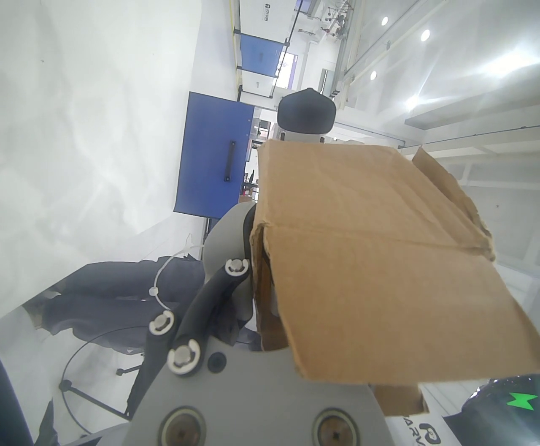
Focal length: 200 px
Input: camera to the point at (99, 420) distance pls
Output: 134.0 cm
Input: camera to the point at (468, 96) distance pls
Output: 367.4 cm
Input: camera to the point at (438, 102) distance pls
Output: 429.1 cm
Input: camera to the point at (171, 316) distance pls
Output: 7.2 cm
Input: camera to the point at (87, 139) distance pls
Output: 23.7 cm
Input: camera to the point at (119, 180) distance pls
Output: 32.1 cm
